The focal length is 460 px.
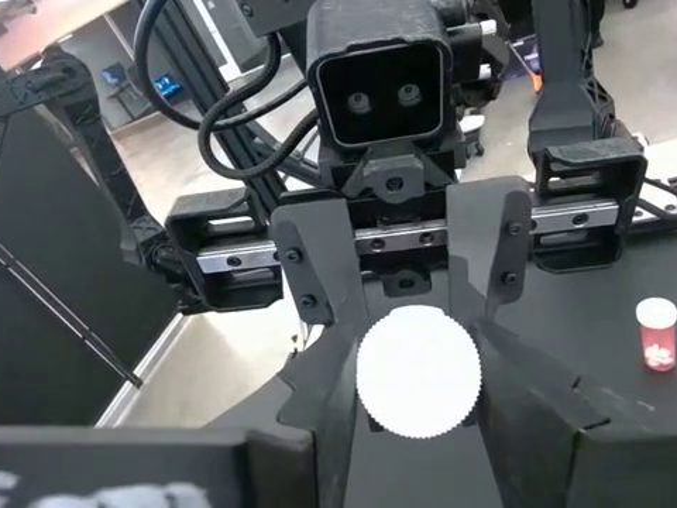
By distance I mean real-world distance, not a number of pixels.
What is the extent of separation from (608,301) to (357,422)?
27.7cm

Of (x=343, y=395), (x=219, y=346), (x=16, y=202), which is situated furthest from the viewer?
(x=219, y=346)

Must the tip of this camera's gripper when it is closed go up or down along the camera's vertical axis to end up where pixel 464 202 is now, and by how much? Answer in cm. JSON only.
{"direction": "up", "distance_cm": 3.7}

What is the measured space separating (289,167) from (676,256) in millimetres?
424

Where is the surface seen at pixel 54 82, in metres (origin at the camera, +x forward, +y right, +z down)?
(0.582, -0.349, -0.211)

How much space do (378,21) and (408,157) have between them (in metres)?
0.048

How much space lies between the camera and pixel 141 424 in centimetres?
207.2

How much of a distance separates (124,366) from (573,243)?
2405mm

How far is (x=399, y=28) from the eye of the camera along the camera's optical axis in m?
0.151

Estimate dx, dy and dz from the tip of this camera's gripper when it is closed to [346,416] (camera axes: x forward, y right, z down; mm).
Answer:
(-28, -16, 9)

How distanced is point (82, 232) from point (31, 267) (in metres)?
0.288

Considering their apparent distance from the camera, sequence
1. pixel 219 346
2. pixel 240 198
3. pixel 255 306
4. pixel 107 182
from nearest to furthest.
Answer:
pixel 240 198 < pixel 255 306 < pixel 107 182 < pixel 219 346

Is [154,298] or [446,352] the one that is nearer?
[446,352]

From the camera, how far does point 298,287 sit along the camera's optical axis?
7.13 inches

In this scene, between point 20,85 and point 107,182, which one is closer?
point 20,85

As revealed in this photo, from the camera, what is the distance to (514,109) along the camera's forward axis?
9.194ft

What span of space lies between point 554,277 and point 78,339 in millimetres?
2146

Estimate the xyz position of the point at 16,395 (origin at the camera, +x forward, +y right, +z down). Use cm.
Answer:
(183.2, -124.8, 55.1)

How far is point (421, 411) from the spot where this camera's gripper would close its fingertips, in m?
0.023

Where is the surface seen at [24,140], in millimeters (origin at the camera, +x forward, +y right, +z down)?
(1999, -1321, -479)

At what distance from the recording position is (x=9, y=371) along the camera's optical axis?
182.3cm

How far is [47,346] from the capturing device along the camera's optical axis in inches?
77.33

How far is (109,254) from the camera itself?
2.289 m

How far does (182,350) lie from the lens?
239.9cm

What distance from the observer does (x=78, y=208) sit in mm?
2170

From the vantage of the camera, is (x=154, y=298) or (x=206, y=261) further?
(x=154, y=298)

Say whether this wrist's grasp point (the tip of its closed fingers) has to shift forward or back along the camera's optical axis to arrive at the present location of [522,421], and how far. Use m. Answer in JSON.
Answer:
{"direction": "back", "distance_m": 0.036}
